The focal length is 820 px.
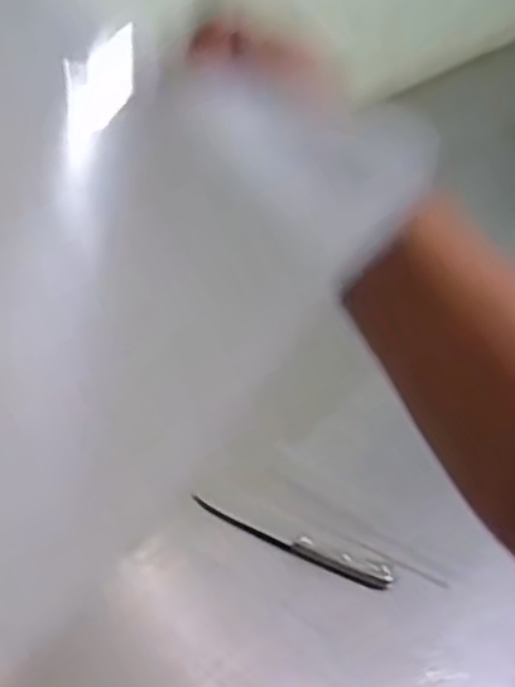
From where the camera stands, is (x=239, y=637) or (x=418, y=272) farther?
(x=239, y=637)

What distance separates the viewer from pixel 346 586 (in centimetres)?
76.0

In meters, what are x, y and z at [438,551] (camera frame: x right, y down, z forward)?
(0.169, 0.197, 0.783)

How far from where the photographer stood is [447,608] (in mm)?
760

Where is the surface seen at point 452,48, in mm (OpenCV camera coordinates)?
(344, -523, 1548)

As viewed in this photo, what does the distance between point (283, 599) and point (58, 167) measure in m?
0.446

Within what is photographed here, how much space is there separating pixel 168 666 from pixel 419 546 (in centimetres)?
26.8

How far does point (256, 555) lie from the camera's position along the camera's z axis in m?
0.767

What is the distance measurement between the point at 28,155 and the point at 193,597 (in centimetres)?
43.3

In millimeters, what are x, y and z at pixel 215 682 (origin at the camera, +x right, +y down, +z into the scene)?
(-35, 282, 667)

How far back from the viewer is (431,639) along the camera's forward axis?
2.432ft

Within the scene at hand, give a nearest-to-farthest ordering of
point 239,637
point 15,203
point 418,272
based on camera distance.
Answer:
point 418,272 < point 239,637 < point 15,203

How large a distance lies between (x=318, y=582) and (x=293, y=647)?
0.072 meters

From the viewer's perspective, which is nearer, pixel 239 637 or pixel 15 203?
pixel 239 637

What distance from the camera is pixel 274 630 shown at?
71.3 centimetres

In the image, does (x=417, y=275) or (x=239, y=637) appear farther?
(x=239, y=637)

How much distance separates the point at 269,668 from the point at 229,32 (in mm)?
530

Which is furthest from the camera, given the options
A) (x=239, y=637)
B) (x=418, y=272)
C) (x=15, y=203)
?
(x=15, y=203)

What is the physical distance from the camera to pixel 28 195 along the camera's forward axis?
77.7cm

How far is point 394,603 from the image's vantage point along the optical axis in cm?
75.6

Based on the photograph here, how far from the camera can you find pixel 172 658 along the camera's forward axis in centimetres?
68.0

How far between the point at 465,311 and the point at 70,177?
48.8 centimetres

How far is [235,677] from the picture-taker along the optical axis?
671mm
